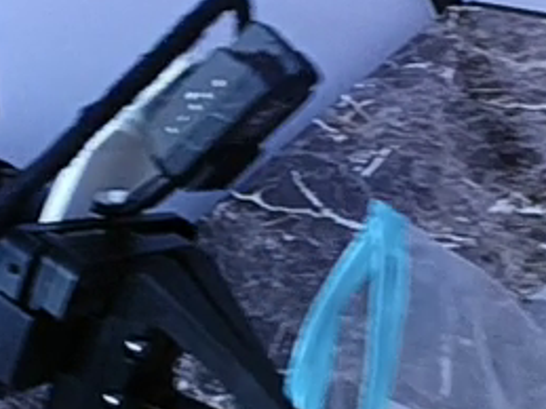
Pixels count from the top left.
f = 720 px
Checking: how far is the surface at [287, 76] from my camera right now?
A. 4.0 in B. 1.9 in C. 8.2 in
C
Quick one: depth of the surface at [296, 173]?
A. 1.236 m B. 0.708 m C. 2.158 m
B
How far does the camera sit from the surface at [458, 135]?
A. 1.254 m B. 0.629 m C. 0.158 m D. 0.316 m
B
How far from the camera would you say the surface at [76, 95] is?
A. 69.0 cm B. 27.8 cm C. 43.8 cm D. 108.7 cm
A
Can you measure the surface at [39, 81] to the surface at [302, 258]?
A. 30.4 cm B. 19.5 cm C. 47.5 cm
A
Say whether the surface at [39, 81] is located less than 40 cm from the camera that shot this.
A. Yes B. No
B
